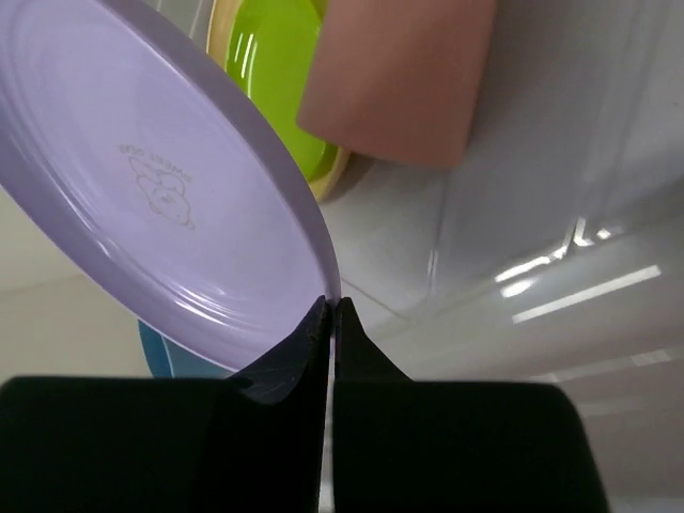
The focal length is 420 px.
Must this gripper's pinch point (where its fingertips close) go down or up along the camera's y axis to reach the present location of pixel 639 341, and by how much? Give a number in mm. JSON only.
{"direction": "down", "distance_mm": 21}

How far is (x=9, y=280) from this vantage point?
669 mm

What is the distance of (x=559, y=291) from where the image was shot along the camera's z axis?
0.21 metres

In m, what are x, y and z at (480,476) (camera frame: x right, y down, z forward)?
(0.009, 0.016, 0.029)

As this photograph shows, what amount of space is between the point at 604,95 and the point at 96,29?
187mm

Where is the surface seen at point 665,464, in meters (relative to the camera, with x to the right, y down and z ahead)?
(0.144, 0.097, 0.191)

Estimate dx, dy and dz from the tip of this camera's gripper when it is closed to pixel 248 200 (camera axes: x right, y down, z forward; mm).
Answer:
(-31, -38, 3)

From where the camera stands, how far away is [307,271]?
0.15 m

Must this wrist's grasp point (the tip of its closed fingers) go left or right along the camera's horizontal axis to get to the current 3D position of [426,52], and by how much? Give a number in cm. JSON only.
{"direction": "right", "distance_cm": 3.7}

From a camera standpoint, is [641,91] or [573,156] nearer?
[641,91]

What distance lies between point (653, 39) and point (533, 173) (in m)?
0.07

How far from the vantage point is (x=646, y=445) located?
19.5 centimetres

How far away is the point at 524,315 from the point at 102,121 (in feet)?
0.72

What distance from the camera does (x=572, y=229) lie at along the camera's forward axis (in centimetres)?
19.6

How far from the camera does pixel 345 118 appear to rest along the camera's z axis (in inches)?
7.14

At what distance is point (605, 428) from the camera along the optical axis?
20.8 cm

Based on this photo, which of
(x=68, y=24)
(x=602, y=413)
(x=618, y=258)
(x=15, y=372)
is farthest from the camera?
(x=15, y=372)

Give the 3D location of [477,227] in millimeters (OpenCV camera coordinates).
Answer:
(70, -15, 234)

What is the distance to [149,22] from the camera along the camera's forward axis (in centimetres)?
9.5

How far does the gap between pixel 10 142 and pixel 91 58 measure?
3.38 inches

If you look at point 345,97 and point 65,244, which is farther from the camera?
point 65,244

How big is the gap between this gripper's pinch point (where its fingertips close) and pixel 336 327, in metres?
0.03

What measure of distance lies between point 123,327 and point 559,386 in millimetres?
772

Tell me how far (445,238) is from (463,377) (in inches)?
3.59

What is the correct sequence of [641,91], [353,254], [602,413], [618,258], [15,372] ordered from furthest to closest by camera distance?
[15,372]
[353,254]
[602,413]
[618,258]
[641,91]

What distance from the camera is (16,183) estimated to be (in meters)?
0.20

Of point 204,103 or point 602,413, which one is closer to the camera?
point 204,103
